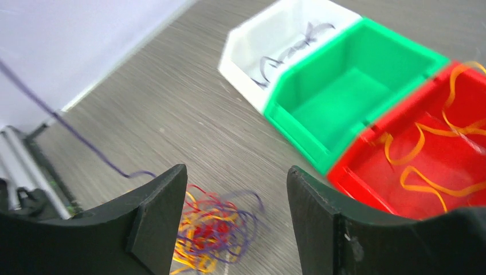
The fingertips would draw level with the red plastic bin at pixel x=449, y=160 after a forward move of 8.3 cm.
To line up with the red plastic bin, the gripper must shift right.
